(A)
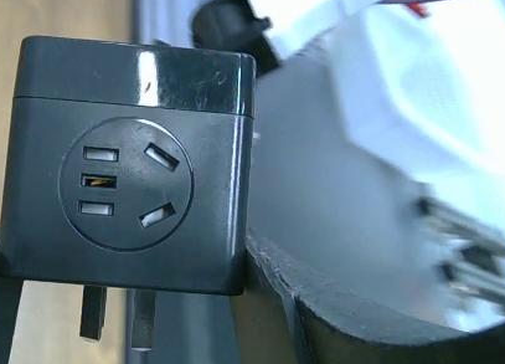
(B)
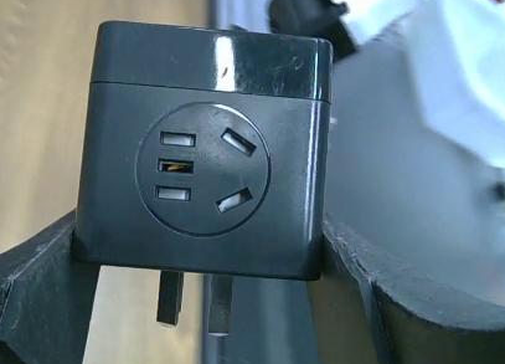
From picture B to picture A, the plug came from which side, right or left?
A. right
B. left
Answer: A.
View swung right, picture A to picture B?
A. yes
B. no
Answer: B.
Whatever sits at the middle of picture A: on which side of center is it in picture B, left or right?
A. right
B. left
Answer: A.
